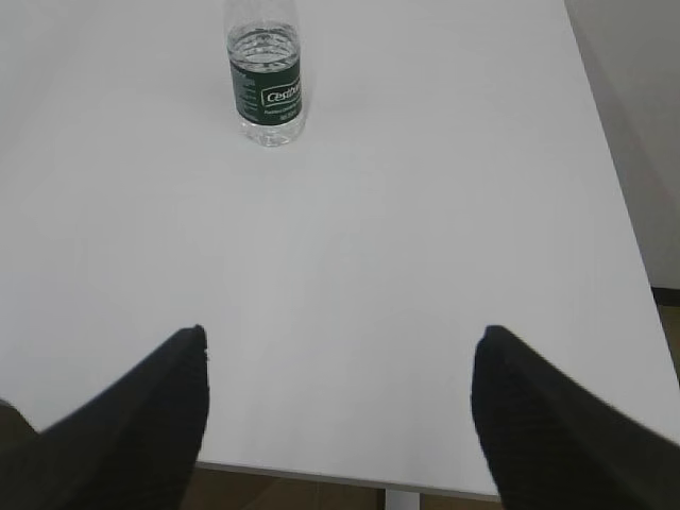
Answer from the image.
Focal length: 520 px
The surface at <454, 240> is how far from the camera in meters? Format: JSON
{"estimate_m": 0.412}
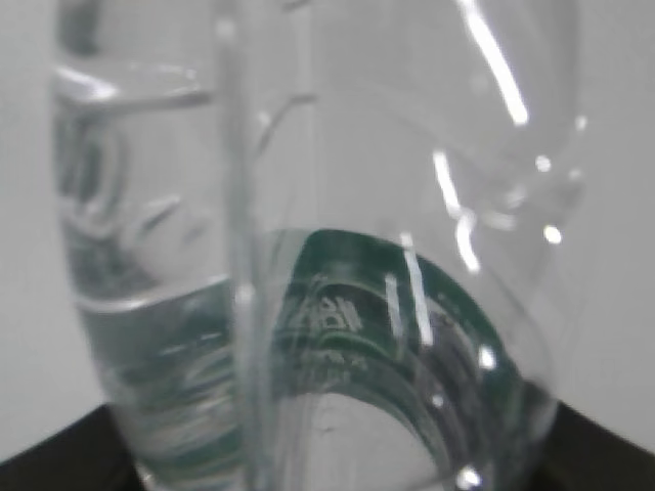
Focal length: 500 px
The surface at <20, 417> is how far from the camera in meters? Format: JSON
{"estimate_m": 0.296}
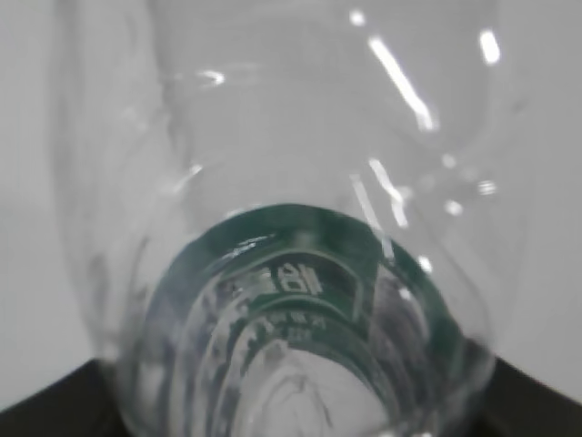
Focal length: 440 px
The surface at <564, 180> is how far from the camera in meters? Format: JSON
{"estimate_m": 0.351}
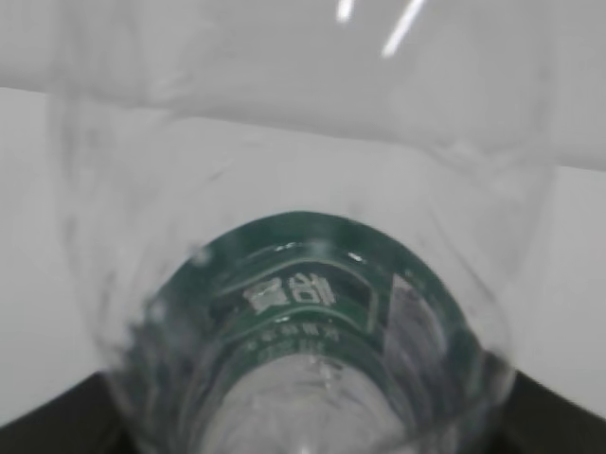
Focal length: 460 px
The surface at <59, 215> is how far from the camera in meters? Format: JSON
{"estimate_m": 0.291}
